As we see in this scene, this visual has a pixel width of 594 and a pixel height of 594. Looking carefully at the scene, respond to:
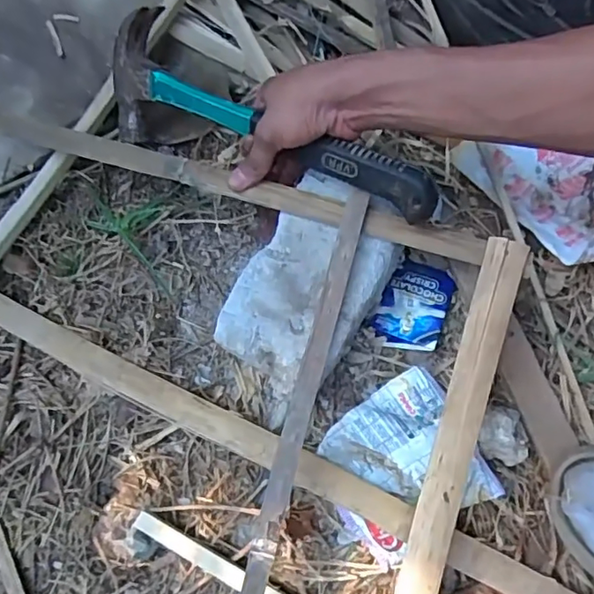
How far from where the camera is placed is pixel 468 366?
41.1 cm

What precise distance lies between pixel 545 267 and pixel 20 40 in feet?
1.94

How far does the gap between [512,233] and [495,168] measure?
69 mm

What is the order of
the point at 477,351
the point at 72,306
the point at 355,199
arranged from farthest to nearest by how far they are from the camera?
the point at 72,306 > the point at 355,199 > the point at 477,351

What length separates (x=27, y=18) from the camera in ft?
2.02

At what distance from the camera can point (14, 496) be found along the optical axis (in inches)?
18.46

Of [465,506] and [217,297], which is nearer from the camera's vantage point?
[465,506]

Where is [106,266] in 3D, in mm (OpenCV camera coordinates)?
(-181, -28, 528)

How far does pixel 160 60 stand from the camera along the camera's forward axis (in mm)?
623

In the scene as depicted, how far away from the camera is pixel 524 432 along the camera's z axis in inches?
17.82

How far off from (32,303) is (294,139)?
29.4cm

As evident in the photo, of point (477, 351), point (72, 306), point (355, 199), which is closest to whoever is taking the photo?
point (477, 351)

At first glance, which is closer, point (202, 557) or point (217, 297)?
point (202, 557)

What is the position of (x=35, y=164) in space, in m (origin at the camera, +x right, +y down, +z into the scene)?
(-0.269, -0.136, 0.581)

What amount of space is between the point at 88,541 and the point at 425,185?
394 mm

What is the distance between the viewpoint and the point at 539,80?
13.90 inches

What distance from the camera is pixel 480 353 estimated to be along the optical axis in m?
0.41

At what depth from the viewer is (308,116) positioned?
417 millimetres

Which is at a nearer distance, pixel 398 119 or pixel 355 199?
pixel 398 119

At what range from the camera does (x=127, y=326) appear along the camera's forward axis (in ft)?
1.69

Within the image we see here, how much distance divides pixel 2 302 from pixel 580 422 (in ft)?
1.74

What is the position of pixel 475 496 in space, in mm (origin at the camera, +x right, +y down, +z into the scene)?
(145, 163, 442)

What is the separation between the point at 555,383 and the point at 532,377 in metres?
0.03
